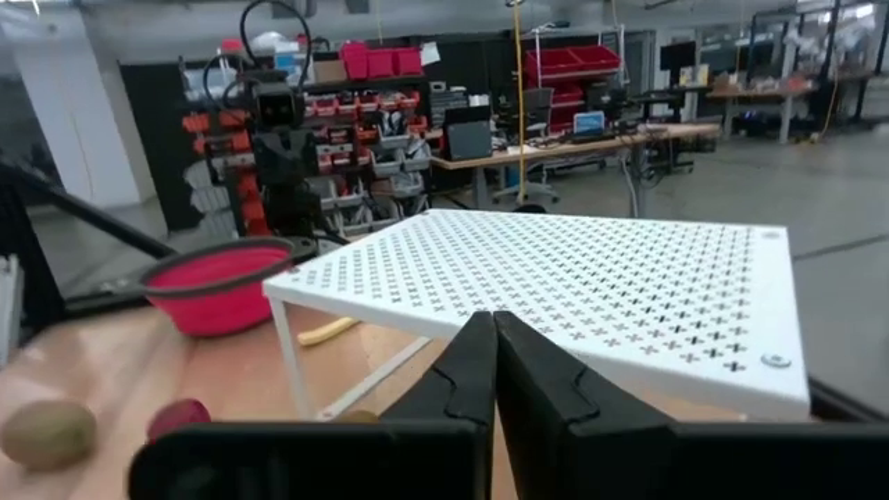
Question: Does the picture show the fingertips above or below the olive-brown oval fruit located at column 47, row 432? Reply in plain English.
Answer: In the picture, the fingertips are above the olive-brown oval fruit located at column 47, row 432.

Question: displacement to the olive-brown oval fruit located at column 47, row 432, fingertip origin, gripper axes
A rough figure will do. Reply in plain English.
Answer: The move is 33 cm left, 20 cm down and 18 cm forward.

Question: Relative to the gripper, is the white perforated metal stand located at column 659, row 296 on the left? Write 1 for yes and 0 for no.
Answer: 0

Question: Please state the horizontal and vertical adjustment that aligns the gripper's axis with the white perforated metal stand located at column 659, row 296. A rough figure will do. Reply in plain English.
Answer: To center the white perforated metal stand located at column 659, row 296 on the tool axis, the gripper moves 11 cm right and 5 cm down.

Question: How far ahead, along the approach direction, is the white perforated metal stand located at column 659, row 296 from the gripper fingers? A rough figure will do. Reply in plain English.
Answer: Approximately 13 cm.

